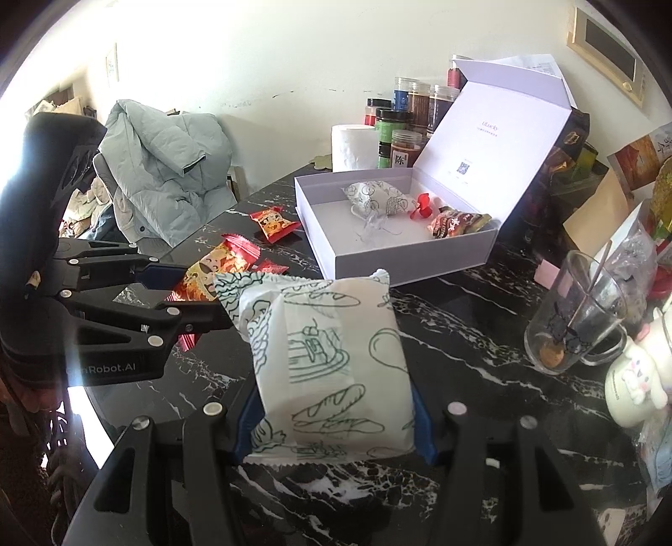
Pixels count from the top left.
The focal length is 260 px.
Question: From the camera, how far is the point at 218,426? (in meters)
Answer: I'd estimate 0.067 meters.

Question: I want the depth gap: how far behind the point at 389,469 is the point at 174,354? (in meters)
Answer: 0.071 meters.

Question: Say whether the point at 354,271 is located less than 0.6 meters from the camera that shot this. Return a boolean.
Answer: true

Question: Camera-to-point at 493,266 range? (in meters)
Answer: Maybe 0.318 meters.

Question: what is distance of the point at 529,296 to the camera
(in meters)
Answer: Maybe 0.276 meters.

Question: is the point at 397,293 closer than 0.2 meters to the camera
Return a boolean.
Answer: false

